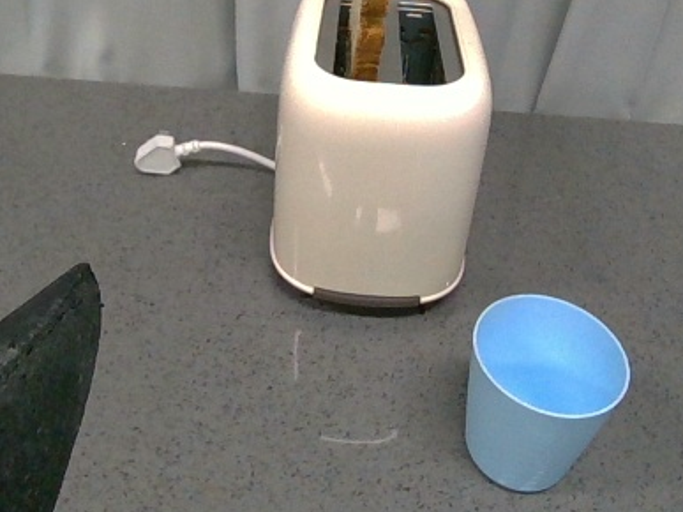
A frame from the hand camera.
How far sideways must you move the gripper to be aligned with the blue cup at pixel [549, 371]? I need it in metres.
Right by 0.120 metres.
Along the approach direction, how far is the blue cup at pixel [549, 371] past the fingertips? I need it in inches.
Around 8.2 inches.
